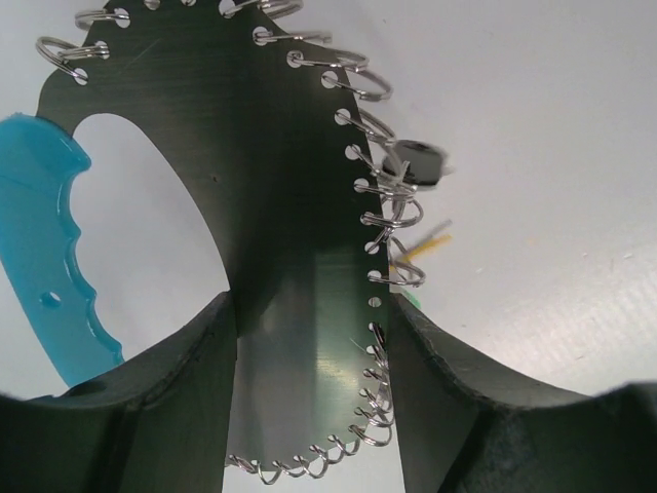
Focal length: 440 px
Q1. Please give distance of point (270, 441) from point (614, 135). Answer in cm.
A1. Around 21.1 cm.

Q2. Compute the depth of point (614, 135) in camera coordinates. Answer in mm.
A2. Depth: 217 mm.

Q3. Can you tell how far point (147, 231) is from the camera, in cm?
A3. Approximately 32.0 cm.

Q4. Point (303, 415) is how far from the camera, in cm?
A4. About 15.3 cm.

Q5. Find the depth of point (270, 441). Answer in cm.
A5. 15.8 cm.

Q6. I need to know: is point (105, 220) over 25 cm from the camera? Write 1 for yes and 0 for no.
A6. 1

